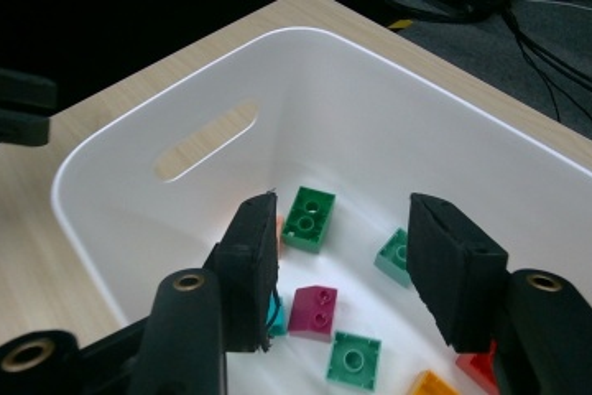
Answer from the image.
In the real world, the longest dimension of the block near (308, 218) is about 5 cm.
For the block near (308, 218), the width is 3 cm.
